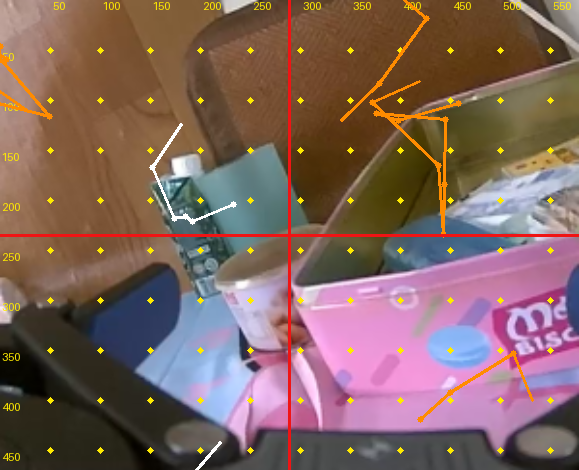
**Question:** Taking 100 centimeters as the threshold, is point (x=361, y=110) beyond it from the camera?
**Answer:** No

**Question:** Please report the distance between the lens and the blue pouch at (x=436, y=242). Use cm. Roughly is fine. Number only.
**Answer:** 35

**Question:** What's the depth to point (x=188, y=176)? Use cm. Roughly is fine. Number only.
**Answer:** 55

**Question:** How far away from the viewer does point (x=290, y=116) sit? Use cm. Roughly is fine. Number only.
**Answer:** 57

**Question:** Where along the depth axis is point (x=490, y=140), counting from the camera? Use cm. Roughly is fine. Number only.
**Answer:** 51

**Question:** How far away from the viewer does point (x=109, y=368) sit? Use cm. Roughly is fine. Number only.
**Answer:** 8

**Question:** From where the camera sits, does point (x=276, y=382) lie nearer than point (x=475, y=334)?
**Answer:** No

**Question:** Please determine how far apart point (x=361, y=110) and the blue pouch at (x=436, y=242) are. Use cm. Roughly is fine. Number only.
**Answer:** 25

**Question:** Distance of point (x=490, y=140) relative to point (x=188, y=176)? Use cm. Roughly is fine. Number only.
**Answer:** 28

